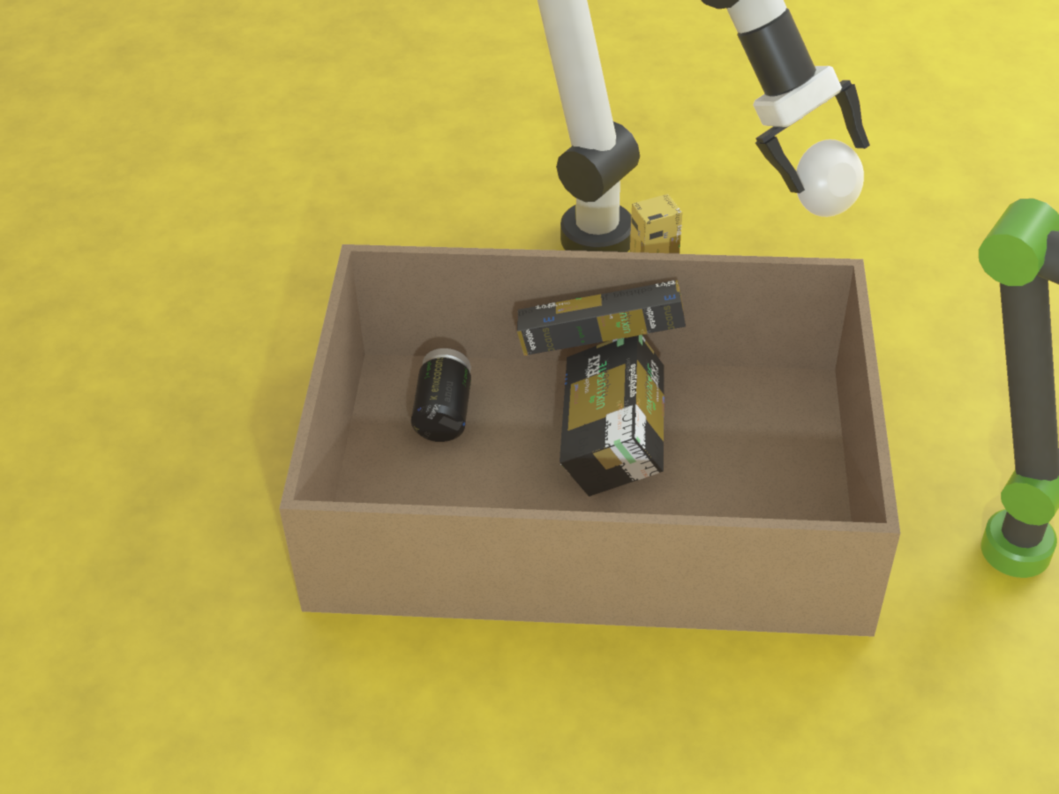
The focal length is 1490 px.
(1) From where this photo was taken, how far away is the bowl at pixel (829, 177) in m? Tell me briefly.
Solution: The camera is 1.65 meters from the bowl at pixel (829, 177).
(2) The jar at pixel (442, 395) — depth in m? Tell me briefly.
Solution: 1.71 meters or so.
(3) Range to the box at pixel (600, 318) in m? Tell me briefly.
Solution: It's roughly 1.69 meters from the lens.
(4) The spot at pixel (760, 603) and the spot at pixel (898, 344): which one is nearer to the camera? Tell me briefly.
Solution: The spot at pixel (760, 603) is closer to the camera.
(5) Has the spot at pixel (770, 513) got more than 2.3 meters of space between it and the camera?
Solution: nope
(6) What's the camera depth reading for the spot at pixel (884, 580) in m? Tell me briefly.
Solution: Somewhere near 1.47 meters.
